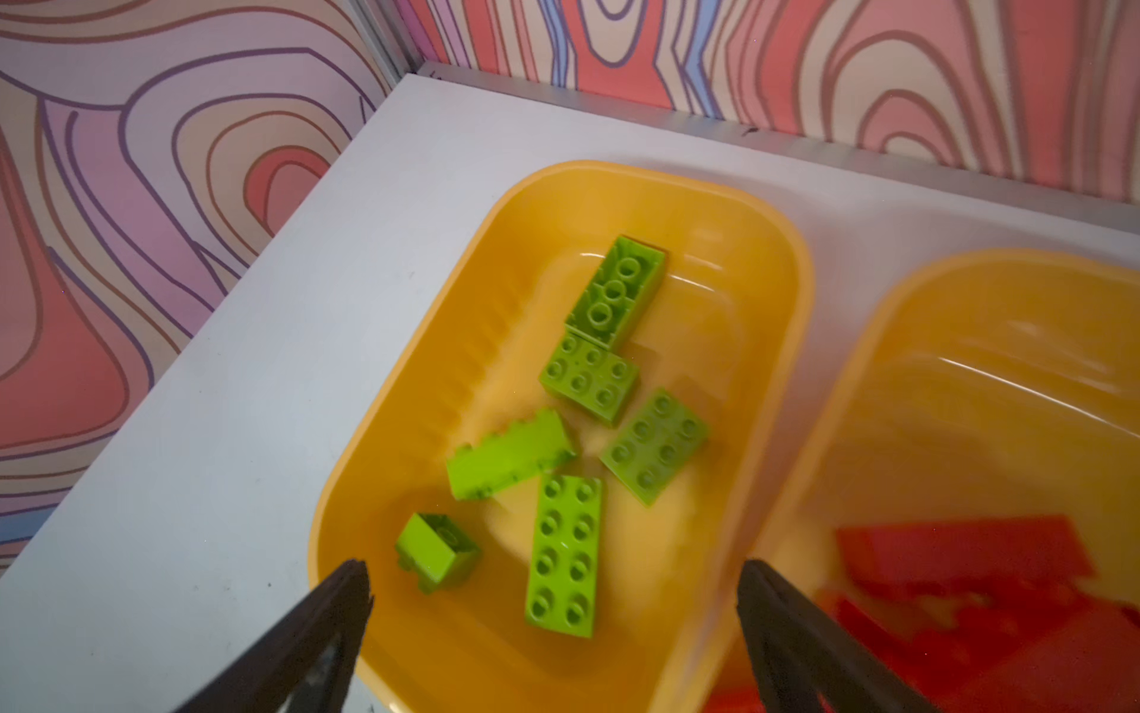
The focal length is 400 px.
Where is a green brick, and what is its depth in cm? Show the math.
Position in the image: (615, 298)
Endpoints: (589, 340), (647, 246)
Size in the image = √((647 - 589)² + (340 - 246)²) = 110 px
Actual size ≈ 6.4 cm
Distance = focal length · actual size / size in the image = 400 · 6.4 / 110 = 23.3 cm
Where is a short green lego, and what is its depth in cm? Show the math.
Position in the image: (437, 551)
Endpoints: (406, 525), (462, 581)
Size in the image = √((462 - 406)² + (581 - 525)²) = 79 px
Actual size ≈ 3.9 cm
Distance = focal length · actual size / size in the image = 400 · 3.9 / 79 = 19.7 cm
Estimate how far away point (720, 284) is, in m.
0.231
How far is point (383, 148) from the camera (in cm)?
38.9
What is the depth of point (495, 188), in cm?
32.8
